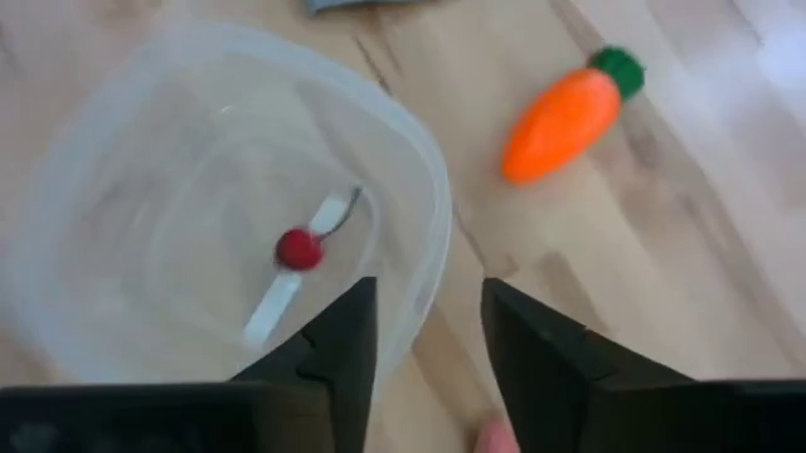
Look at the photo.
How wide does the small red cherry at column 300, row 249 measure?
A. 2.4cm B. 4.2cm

A.

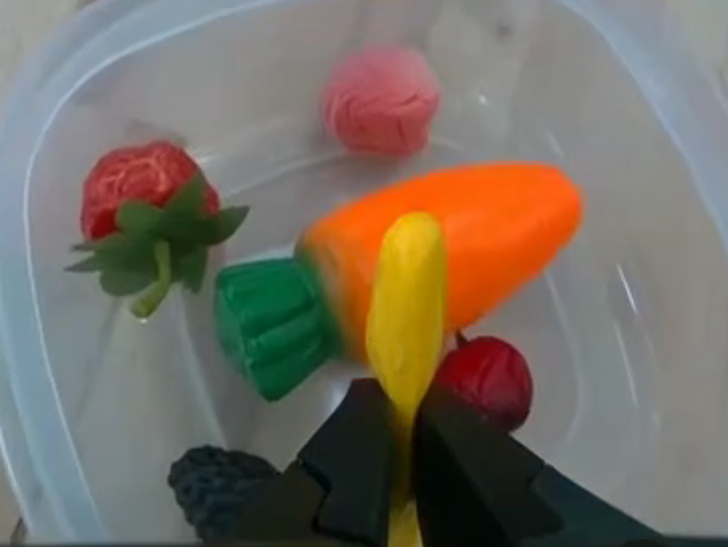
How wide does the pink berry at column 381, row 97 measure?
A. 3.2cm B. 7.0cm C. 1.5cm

A.

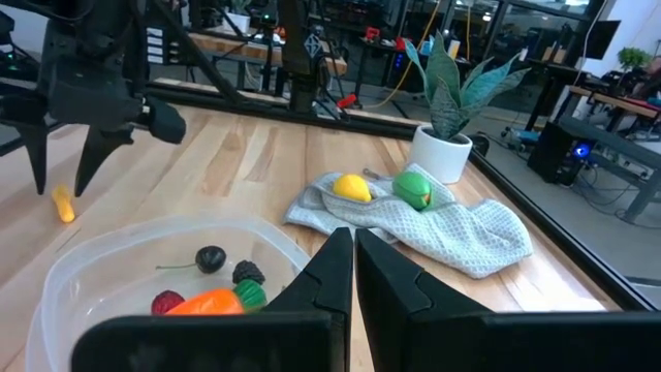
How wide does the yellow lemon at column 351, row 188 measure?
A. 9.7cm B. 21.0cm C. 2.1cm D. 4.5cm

D.

